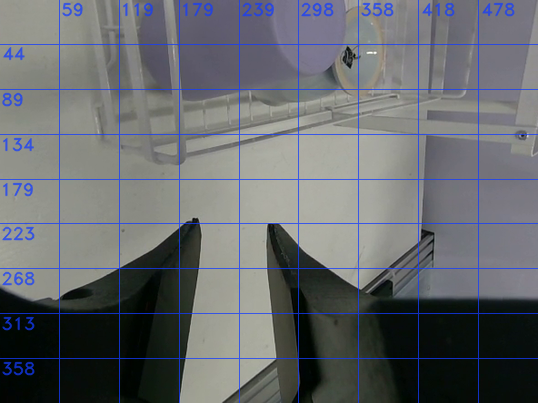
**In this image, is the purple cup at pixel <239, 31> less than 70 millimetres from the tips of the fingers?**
nope

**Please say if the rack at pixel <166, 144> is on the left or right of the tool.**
Left, that's it.

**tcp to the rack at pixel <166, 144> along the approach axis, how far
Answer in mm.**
The rack at pixel <166, 144>: 164 millimetres.

